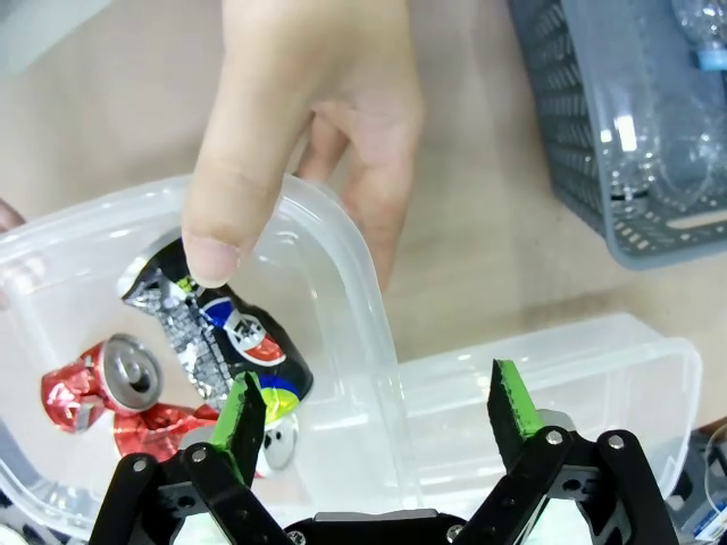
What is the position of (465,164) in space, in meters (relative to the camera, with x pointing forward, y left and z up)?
(0.295, -0.076, 0.087)

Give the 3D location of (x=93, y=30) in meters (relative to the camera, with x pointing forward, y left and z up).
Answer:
(0.275, 0.254, 0.236)

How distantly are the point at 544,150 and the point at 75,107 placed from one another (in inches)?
16.65

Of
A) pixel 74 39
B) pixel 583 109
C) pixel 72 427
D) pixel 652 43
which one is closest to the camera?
pixel 583 109

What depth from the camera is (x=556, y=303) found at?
1.071ft

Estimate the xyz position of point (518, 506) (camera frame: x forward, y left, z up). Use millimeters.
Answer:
(73, -32, -48)

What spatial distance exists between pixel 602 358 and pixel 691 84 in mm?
247

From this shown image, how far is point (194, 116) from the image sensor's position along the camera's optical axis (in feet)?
0.986

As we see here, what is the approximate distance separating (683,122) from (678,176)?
0.160 ft

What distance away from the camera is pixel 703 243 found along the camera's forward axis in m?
0.175

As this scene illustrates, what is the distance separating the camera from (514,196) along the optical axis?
0.982 ft

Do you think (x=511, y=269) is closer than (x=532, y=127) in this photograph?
No

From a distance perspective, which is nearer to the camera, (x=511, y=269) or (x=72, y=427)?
(x=72, y=427)

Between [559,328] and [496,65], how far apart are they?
0.737ft

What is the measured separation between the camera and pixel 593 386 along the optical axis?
1.151 feet

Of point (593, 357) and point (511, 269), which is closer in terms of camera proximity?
point (593, 357)

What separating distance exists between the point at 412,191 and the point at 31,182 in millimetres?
405

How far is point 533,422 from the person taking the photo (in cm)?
10.2

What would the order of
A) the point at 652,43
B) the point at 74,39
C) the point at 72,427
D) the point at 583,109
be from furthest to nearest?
1. the point at 74,39
2. the point at 652,43
3. the point at 72,427
4. the point at 583,109

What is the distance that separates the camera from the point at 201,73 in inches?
11.30

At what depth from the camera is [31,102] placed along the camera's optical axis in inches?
11.99

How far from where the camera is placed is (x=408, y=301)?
339 millimetres

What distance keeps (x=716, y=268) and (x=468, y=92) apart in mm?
294
